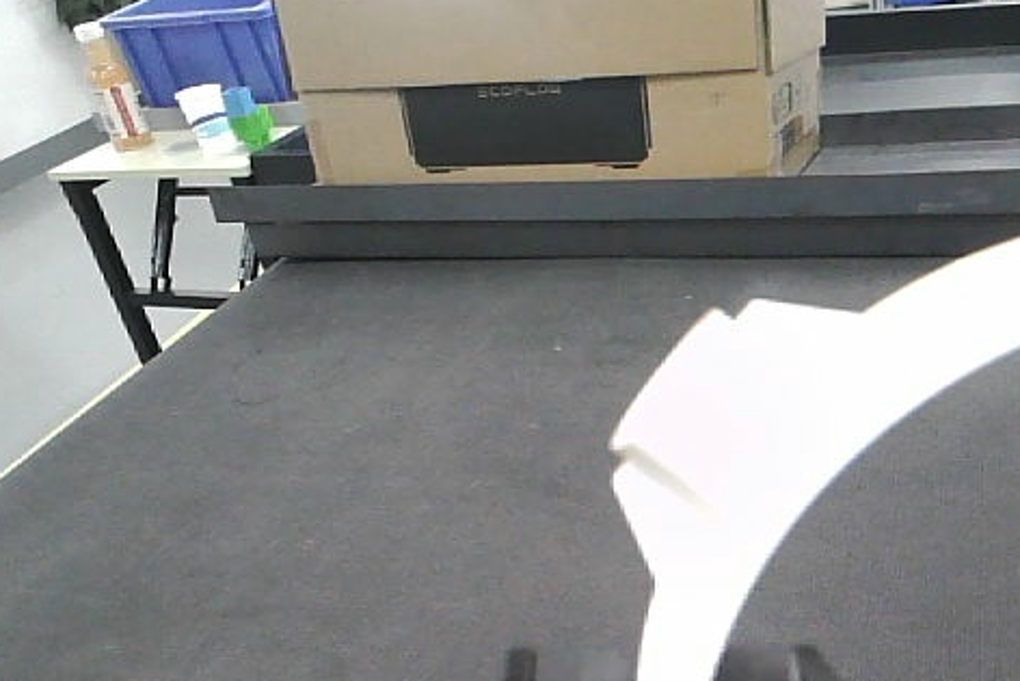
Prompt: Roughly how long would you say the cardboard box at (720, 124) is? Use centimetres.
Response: It's about 49.4 cm long.

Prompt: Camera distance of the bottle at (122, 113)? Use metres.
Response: I'd say 1.681 m.

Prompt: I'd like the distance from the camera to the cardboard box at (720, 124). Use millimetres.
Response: The camera is 930 mm from the cardboard box at (720, 124).

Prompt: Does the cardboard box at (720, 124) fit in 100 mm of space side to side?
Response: yes

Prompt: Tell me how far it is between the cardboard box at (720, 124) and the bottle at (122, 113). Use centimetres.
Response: I'd say 118.9 cm.

